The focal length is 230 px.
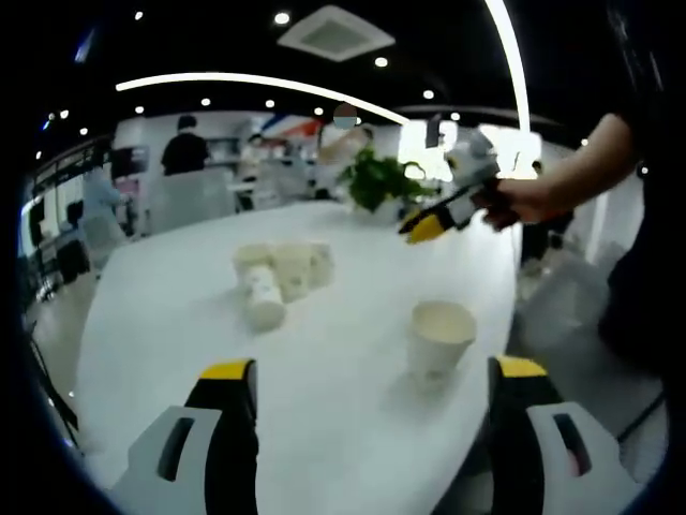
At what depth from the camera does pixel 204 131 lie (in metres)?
3.16

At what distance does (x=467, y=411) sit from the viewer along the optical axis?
0.20 metres

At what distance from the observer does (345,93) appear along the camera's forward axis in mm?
3980

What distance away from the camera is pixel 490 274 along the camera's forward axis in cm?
54.3

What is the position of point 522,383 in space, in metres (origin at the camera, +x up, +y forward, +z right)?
(-0.050, 0.070, 0.066)

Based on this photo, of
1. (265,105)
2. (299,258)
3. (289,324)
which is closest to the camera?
(289,324)

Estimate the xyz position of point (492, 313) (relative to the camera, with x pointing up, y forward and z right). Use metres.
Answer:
(-0.093, 0.375, 0.235)

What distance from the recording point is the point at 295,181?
104.08 inches

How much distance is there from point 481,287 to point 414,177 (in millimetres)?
548

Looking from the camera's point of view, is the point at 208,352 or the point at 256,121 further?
the point at 256,121

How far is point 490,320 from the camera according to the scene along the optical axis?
358 millimetres

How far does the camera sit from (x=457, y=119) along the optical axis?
427.7 centimetres

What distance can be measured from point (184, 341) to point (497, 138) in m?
5.66

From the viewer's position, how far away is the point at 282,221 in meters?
0.90

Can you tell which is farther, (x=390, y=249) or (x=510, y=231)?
(x=510, y=231)

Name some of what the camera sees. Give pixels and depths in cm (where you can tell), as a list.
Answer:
- green potted plant (381, 177): 78.4 cm
- white table (172, 322)

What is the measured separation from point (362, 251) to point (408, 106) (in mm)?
5429

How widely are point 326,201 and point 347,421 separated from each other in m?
1.40
